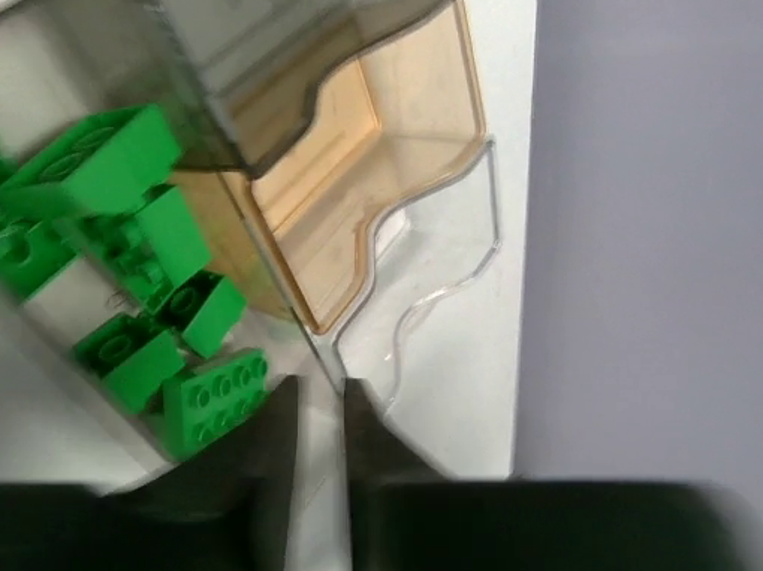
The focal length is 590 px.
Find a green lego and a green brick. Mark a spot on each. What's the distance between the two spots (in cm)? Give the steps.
Green lego: pixel (129, 352), depth ≈ 22.4 cm
Green brick: pixel (208, 399), depth ≈ 24.2 cm
Gap across the image ≈ 3.3 cm
Depth gap = 24.2 - 22.4 = 1.8 cm
Total distance = √(gap across the image² + depth gap²) = √(3.3² + 1.8²) = 3.8 cm
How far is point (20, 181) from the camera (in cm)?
17.7
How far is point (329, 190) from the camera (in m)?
0.327
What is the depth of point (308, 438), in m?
0.368
